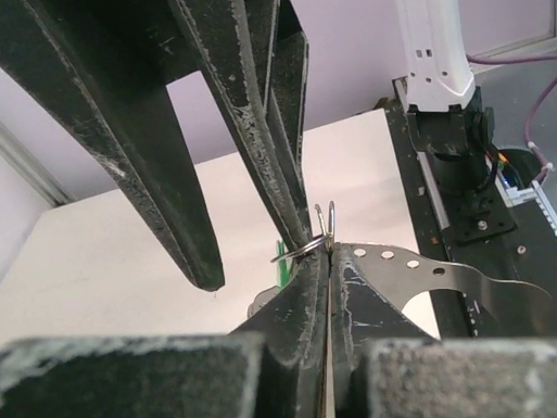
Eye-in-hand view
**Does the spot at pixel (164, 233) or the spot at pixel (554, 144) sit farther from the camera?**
The spot at pixel (554, 144)

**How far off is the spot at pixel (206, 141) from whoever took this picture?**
929 mm

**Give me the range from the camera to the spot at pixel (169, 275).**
705 mm

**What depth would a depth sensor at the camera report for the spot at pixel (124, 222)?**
851 mm

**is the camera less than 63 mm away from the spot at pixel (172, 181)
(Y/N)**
N

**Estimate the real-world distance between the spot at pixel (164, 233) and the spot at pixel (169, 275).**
605 mm

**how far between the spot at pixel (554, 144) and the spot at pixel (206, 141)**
616 mm

